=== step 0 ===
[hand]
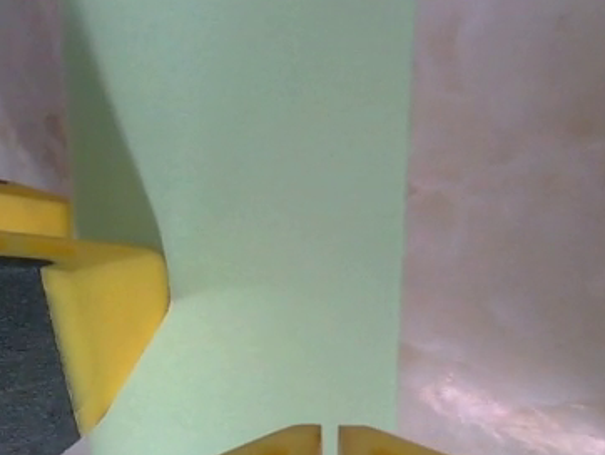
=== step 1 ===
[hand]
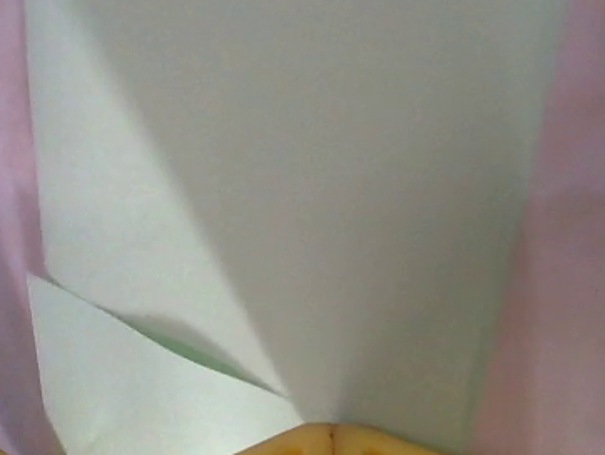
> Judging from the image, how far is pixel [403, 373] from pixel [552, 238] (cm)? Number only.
2.8
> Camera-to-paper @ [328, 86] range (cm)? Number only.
8.2
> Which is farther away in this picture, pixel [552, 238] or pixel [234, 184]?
pixel [234, 184]
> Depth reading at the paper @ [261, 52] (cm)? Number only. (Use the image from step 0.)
13.7
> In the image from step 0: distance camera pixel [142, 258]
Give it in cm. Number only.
15.0
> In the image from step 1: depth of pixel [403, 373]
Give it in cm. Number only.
8.4
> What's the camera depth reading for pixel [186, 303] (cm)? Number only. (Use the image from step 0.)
17.0
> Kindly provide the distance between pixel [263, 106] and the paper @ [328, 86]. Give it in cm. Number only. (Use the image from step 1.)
1.2
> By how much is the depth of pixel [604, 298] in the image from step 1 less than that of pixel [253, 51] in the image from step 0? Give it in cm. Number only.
7.5
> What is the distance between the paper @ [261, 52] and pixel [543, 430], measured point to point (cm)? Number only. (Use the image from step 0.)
9.0
